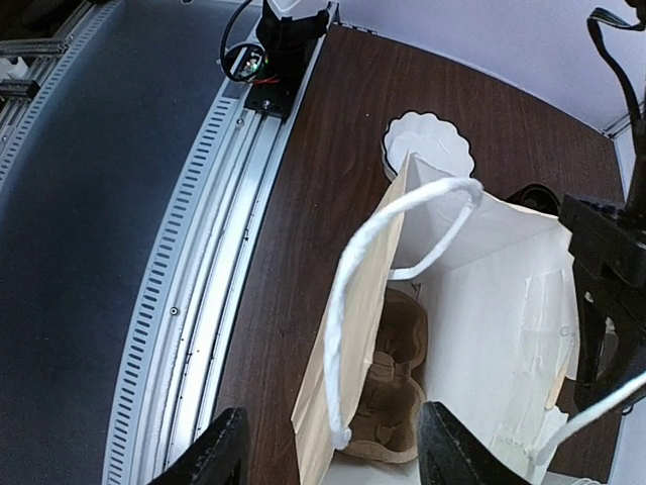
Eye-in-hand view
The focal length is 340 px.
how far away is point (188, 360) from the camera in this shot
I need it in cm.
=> Somewhere near 36.8 centimeters.
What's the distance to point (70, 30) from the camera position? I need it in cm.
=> It's 48.5 centimeters away.
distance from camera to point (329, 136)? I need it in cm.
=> It's roughly 47.7 centimeters from the lens.
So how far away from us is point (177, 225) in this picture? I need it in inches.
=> Maybe 16.2 inches.
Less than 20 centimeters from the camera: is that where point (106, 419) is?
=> No.
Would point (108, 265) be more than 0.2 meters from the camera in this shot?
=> Yes.
